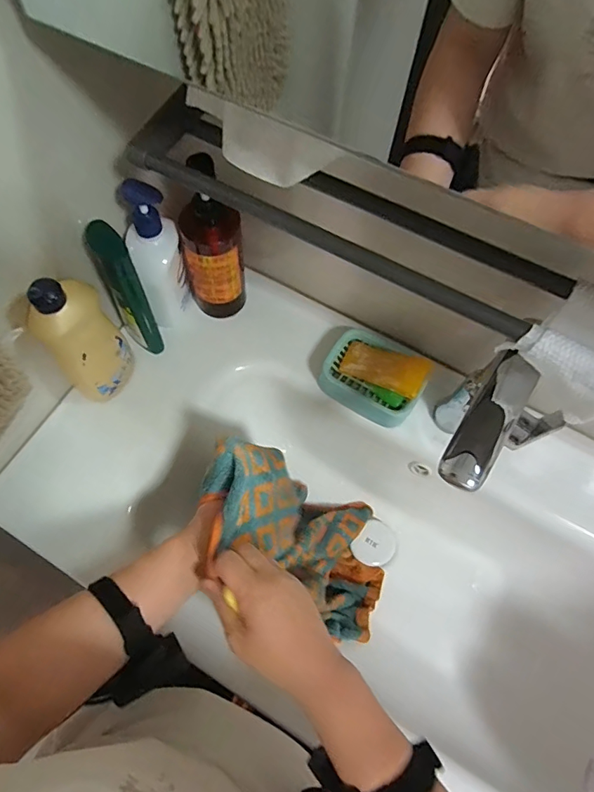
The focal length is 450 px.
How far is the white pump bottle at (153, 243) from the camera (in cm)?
54.4
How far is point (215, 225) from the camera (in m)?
0.525
